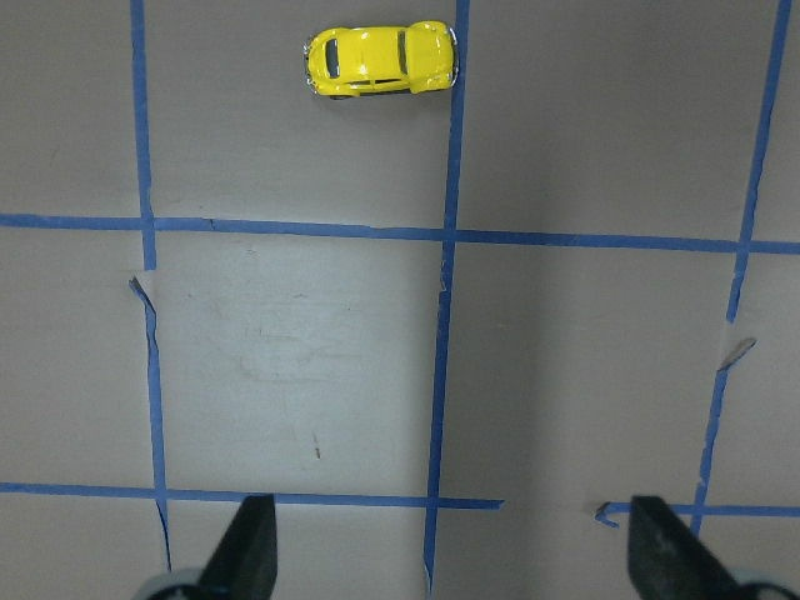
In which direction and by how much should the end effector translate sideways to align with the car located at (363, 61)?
43 millimeters left
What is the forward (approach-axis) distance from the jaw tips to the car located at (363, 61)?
275 millimeters
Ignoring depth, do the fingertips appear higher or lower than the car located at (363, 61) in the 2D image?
lower
